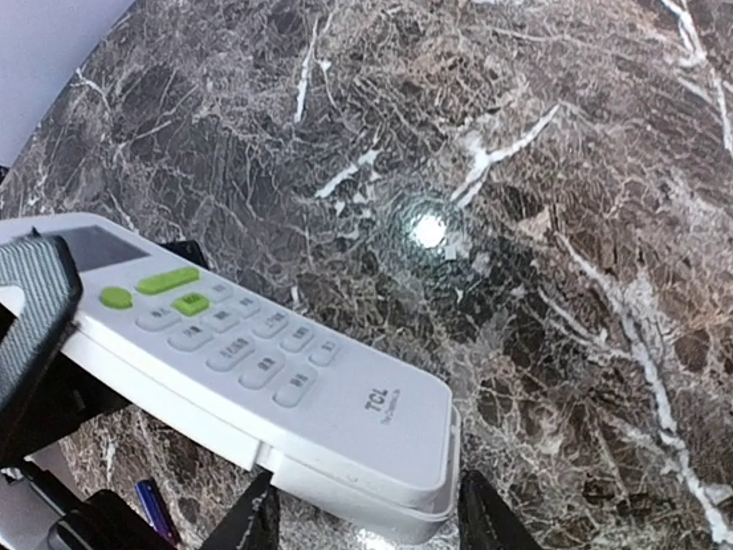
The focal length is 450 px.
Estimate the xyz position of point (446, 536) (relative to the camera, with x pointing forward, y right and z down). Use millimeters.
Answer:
(166, 33, 109)

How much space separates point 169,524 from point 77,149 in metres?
0.345

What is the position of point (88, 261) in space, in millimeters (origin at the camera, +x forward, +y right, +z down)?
(106, -75, -3)

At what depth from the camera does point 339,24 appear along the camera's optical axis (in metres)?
0.262

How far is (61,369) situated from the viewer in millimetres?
140

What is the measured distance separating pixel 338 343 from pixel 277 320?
0.017 meters

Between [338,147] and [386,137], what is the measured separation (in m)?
0.027

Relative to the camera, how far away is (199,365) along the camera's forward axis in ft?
0.289

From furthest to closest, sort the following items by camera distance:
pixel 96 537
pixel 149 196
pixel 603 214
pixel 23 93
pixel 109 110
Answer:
pixel 23 93 > pixel 109 110 > pixel 149 196 > pixel 603 214 > pixel 96 537

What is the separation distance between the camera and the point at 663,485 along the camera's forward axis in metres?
0.137

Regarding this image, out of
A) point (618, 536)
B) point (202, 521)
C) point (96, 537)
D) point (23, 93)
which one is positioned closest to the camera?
point (96, 537)

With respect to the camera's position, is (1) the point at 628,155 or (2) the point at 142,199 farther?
(2) the point at 142,199

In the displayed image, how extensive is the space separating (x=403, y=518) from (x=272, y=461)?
28 millimetres

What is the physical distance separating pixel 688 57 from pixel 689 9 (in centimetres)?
3.7

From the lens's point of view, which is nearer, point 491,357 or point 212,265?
point 491,357

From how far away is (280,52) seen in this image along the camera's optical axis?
0.908ft

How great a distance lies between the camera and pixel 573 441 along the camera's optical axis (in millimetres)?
157

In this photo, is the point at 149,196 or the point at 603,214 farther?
the point at 149,196

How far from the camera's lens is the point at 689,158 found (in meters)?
0.161

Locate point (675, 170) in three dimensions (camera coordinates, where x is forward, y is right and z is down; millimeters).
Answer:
(163, 135, -45)

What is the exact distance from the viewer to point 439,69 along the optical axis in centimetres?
22.3

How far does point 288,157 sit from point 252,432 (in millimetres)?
194

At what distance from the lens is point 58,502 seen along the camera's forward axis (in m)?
0.123
